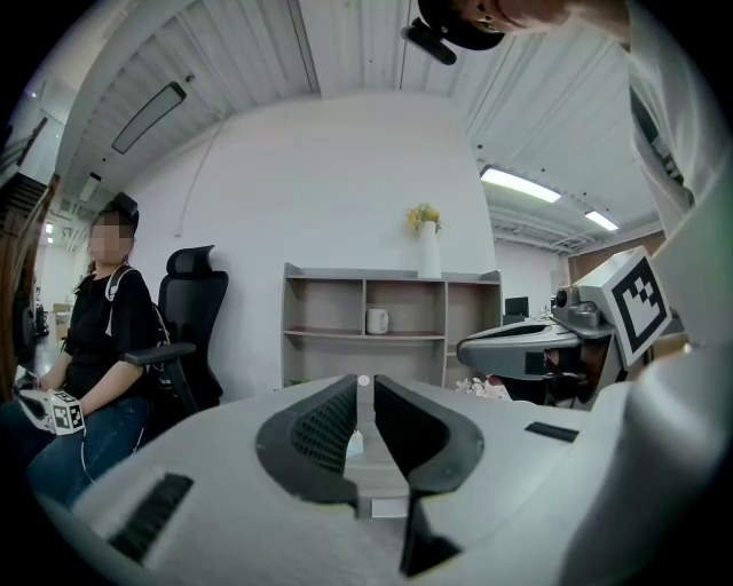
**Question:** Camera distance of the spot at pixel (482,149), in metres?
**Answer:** 1.418 meters.

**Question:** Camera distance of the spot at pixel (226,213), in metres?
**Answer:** 0.806 meters.

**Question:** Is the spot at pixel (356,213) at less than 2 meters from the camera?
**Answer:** Yes.

